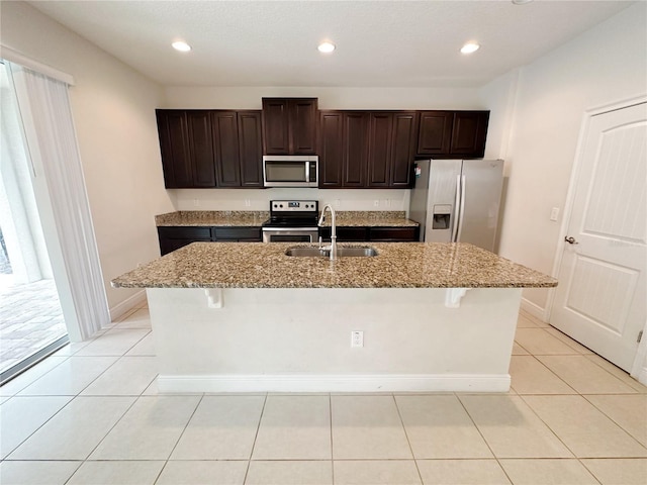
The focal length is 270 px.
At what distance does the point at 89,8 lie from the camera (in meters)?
1.95

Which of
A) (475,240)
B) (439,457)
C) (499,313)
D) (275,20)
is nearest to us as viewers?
(439,457)

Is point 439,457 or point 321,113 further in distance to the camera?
point 321,113

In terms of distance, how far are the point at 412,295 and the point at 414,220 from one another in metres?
2.22

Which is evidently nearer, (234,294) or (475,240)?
(234,294)

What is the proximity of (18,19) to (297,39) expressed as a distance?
1995 millimetres

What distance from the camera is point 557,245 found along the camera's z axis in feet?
8.37

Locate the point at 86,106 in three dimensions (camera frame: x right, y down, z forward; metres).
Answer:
(-2.19, -1.26, 2.47)

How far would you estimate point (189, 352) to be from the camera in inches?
68.5

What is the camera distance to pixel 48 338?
7.91ft

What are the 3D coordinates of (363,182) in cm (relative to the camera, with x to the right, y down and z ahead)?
(55, -83, 370)

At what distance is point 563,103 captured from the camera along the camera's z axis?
8.17 ft

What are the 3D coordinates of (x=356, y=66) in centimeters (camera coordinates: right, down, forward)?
(36, -195, 295)

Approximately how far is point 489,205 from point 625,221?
1216mm

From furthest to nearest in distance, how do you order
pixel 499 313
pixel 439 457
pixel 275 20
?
pixel 275 20
pixel 499 313
pixel 439 457

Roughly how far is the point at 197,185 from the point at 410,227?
9.75 ft

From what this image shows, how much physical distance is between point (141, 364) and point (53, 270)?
114 centimetres

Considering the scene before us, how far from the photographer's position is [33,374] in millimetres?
1968

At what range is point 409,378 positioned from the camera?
70.2 inches

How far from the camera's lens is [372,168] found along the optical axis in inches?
144

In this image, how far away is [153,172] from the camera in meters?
3.46

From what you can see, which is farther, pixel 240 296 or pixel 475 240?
pixel 475 240

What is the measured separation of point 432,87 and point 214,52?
2.78m
